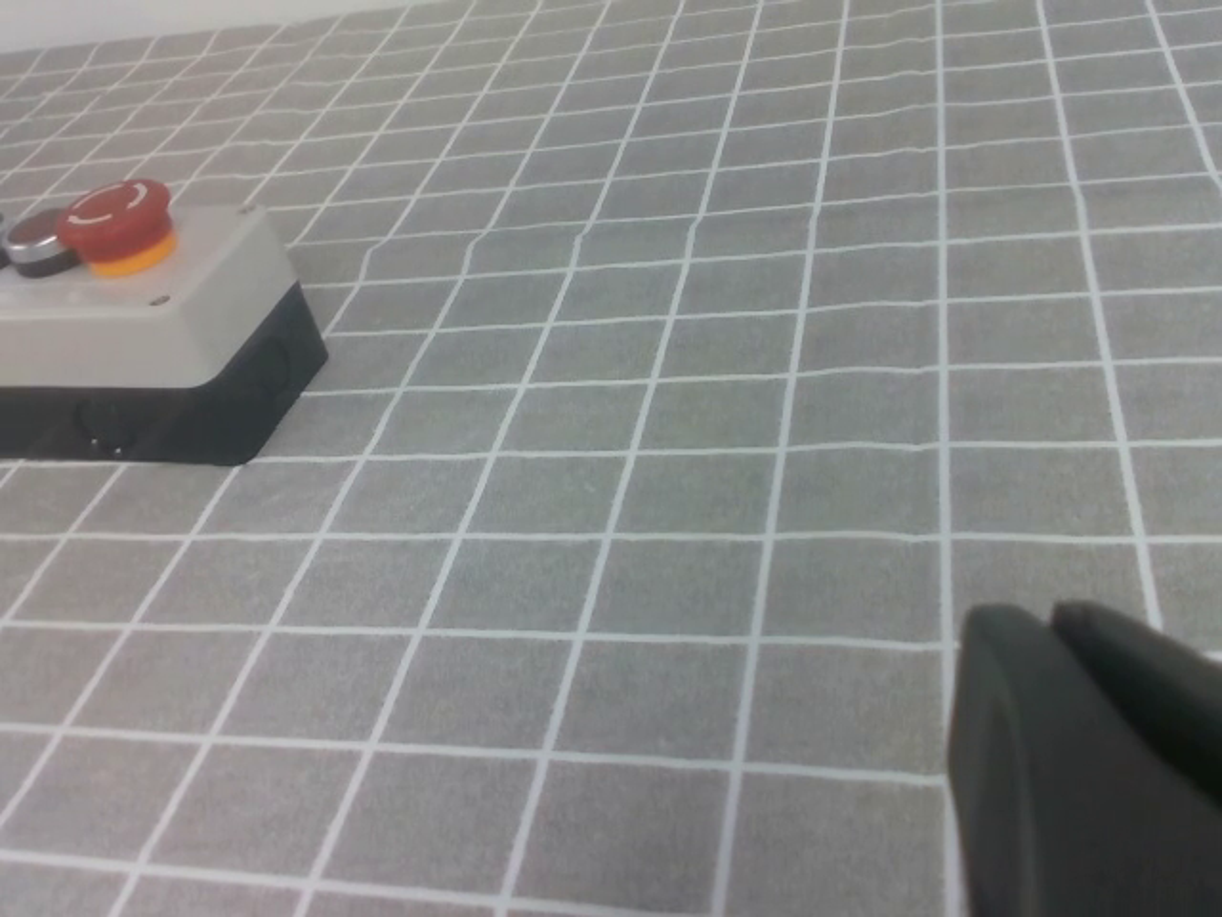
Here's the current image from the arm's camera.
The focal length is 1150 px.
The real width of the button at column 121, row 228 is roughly 3.5 cm.
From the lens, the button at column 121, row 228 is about 38.7 cm away.
